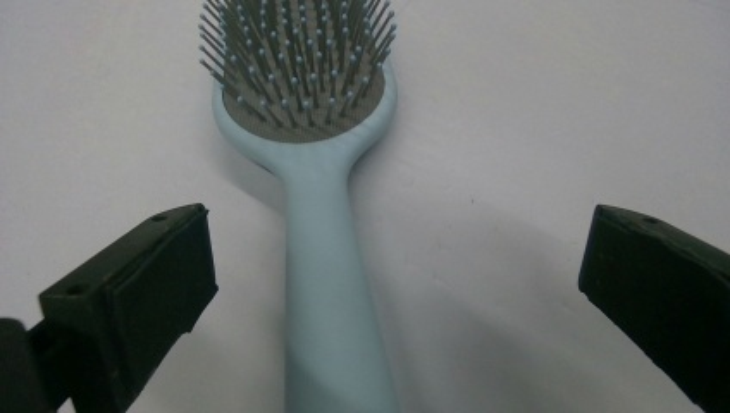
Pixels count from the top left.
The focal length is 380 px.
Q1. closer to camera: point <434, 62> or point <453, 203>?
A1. The nearer to the camera, of point <434, 62> and point <453, 203>, is point <453, 203>.

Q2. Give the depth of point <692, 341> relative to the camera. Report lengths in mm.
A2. The distance from the camera to point <692, 341> is 64 mm.

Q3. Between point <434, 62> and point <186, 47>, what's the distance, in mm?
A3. distance from point <434, 62> to point <186, 47> is roughly 119 mm

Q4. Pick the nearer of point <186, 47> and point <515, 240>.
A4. Between point <186, 47> and point <515, 240>, the one that comes first in depth is point <515, 240>.

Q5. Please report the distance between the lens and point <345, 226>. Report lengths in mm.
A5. The z-distance from the camera to point <345, 226> is 115 mm.

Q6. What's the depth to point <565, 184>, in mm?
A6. From the lens, point <565, 184> is about 141 mm away.

